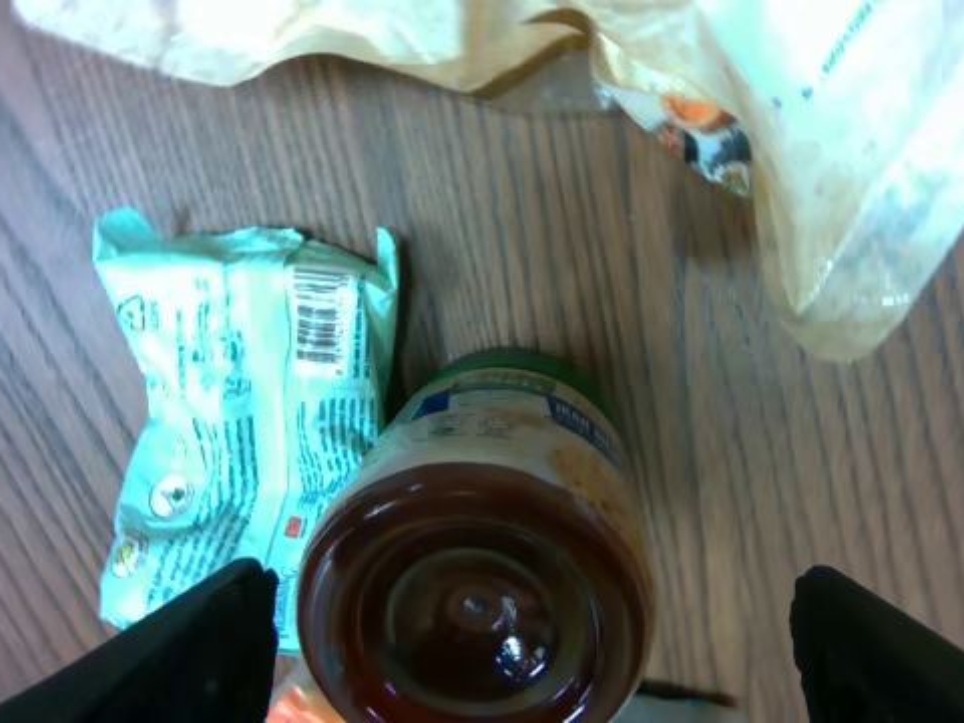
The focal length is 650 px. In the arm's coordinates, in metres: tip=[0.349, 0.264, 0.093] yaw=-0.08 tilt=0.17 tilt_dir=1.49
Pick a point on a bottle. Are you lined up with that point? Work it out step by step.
Bottle: pixel (478, 591)
Going straight down, the gripper lands at: (549, 538)
Gap right in the image ≈ -0.013 m
Gap up in the image ≈ -0.012 m
Image right, in the arm's axes = (cos(yaw), sin(yaw)) = (cos(-0.08), sin(-0.08)) = (0.997, -0.080)
Image up, in the arm's axes = (-sin(yaw), cos(yaw)) = (0.080, 0.997)
Move = gap right × image right + gap up × image up = -0.013 × (0.997, -0.080) + (-0.012) × (0.080, 0.997) = (-0.014, -0.011) m
Goal = tip + move = (0.349, 0.264) + (-0.014, -0.011) = (0.335, 0.253) m
Length of the move = √((-0.014)² + (-0.011)²) = 0.018 m
Lined up (within 0.02 m)? 0.018 < 0.02, so yes
